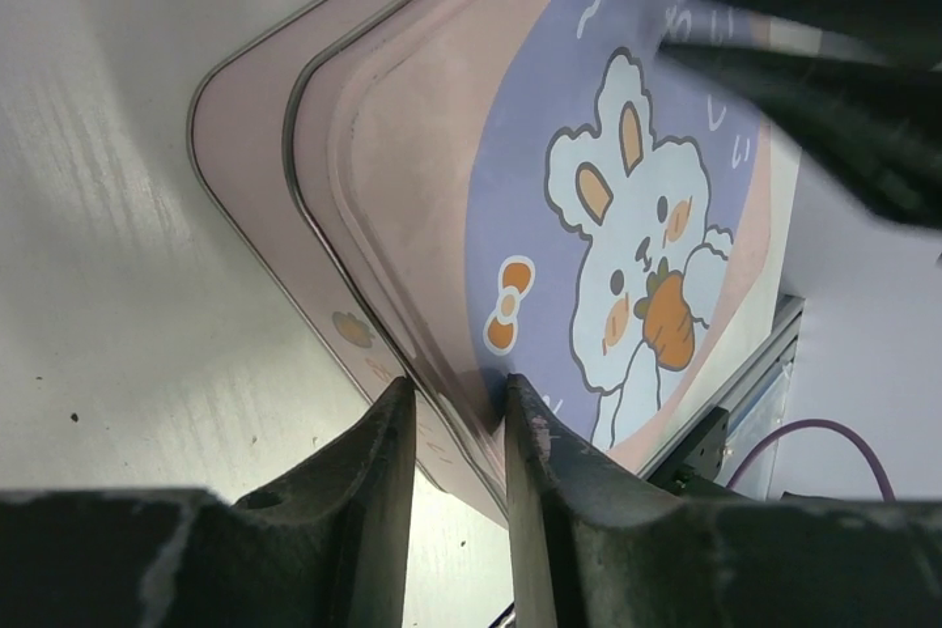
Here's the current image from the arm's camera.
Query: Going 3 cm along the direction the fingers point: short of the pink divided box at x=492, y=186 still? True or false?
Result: False
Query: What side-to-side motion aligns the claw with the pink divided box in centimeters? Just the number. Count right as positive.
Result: +0.8
